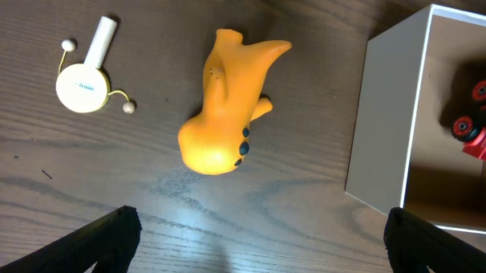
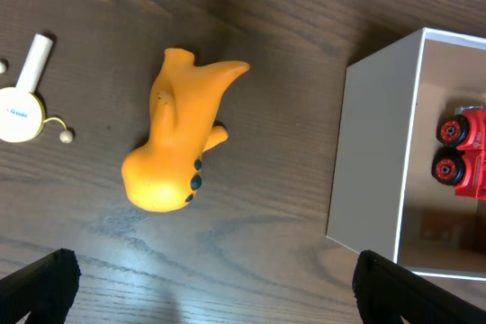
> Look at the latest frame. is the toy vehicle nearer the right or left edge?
right
